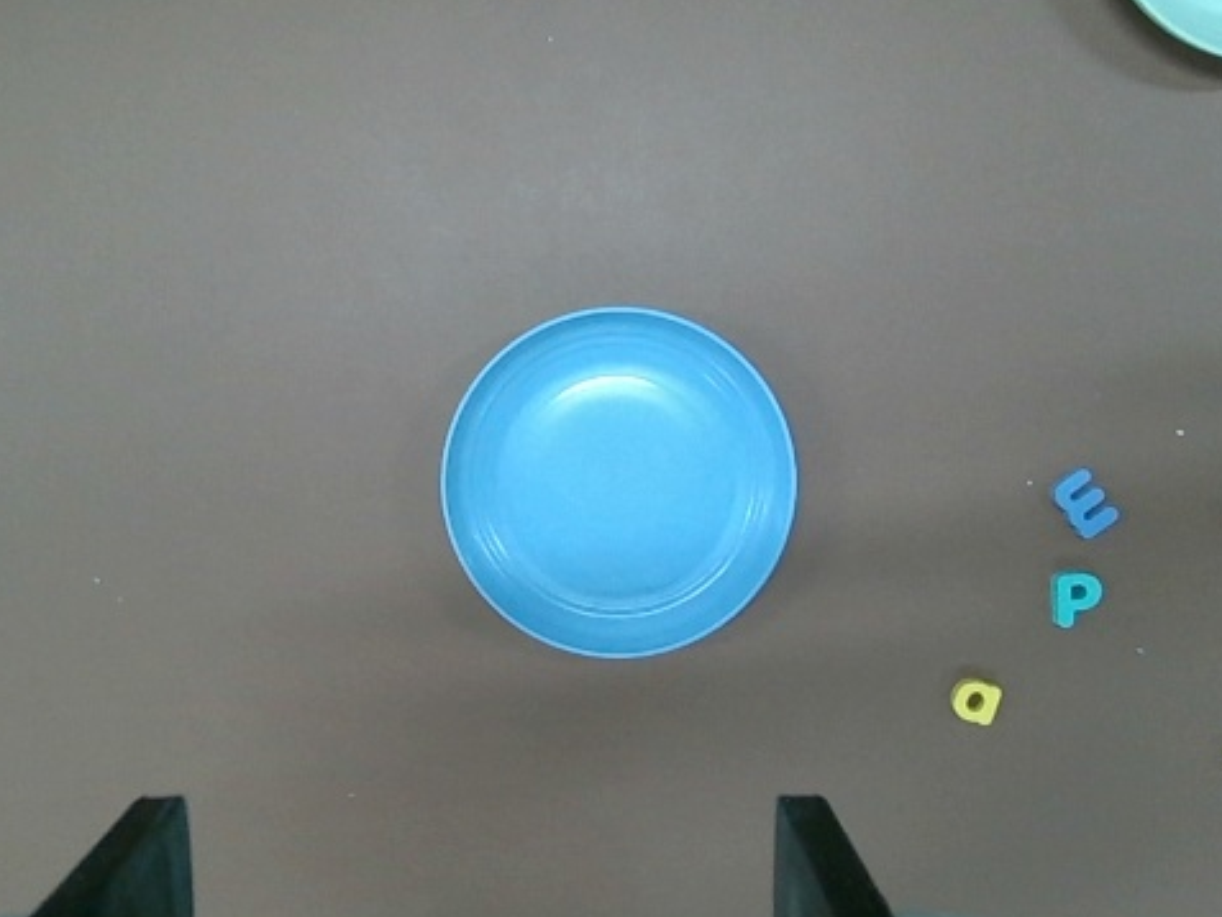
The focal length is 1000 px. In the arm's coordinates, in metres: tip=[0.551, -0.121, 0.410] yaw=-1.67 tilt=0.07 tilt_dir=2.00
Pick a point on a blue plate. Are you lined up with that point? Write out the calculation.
Blue plate: at (618, 452)
Where the gripper would land: (573, 464)
Gap right in the picture ≈ 0.025 m
Gap up in the picture ≈ 0.008 m
Picture right, in the arm's axes = (cos(yaw), sin(yaw)) = (cos(-1.67), sin(-1.67)) = (-0.099, -0.995)
Picture up, in the arm's axes = (-sin(yaw), cos(yaw)) = (0.995, -0.099)
Move = gap right × picture right + gap up × picture up = 0.025 × (-0.099, -0.995) + 0.008 × (0.995, -0.099) = (0.005, -0.026) m
Goal = tip + move = (0.551, -0.121) + (0.005, -0.026) = (0.556, -0.147) m
Length of the move = √(0.005² + (-0.026)²) = 0.026 m
Lined up (within 0.02 m)? 0.026 ≥ 0.02, so no
